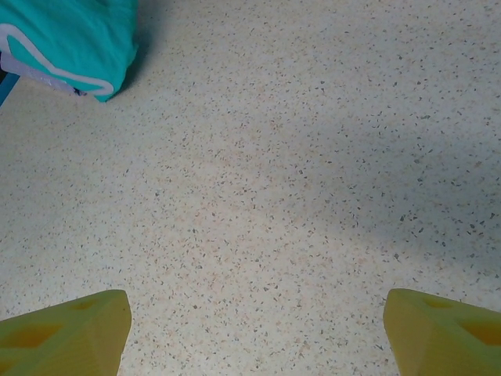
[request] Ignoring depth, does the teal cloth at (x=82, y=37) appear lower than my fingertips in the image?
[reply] No
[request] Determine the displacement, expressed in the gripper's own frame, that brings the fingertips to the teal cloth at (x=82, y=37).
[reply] Left 21.2 cm, up 7.7 cm, forward 35.1 cm
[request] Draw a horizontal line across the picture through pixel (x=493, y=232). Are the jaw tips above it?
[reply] No
